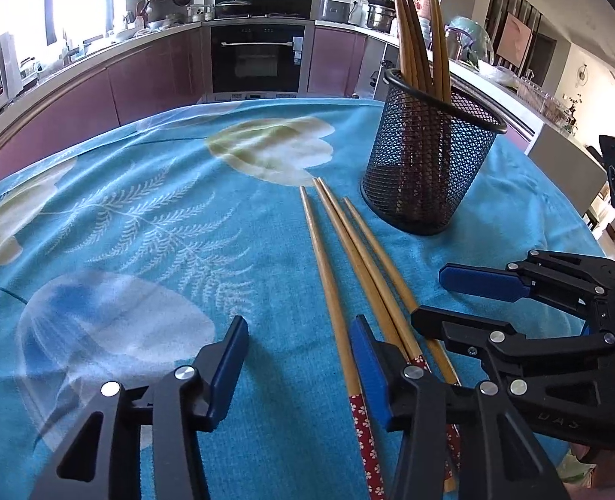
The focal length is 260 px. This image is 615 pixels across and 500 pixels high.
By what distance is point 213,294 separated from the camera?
135 mm

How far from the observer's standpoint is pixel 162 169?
0.19 meters

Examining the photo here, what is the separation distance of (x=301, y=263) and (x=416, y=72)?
16.3cm

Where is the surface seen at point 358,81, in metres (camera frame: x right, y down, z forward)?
(0.427, -1.376, 1.821)

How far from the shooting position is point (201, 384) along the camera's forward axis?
0.07 m

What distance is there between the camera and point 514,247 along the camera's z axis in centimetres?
18.9

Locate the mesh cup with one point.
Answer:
(430,158)

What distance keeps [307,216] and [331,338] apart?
3.33 inches

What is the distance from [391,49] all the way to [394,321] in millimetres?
1682

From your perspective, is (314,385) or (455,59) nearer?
(314,385)

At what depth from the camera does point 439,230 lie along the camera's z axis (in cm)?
18.4

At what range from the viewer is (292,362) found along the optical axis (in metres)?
0.12

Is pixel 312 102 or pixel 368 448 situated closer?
pixel 368 448

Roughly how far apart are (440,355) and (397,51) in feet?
5.45

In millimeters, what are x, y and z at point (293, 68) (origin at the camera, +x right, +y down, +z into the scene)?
(-103, -1526, 1848)

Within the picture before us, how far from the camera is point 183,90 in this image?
1.48 metres

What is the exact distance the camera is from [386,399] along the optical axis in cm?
6.9

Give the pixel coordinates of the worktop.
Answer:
[532,217]

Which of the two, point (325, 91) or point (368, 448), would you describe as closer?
point (368, 448)
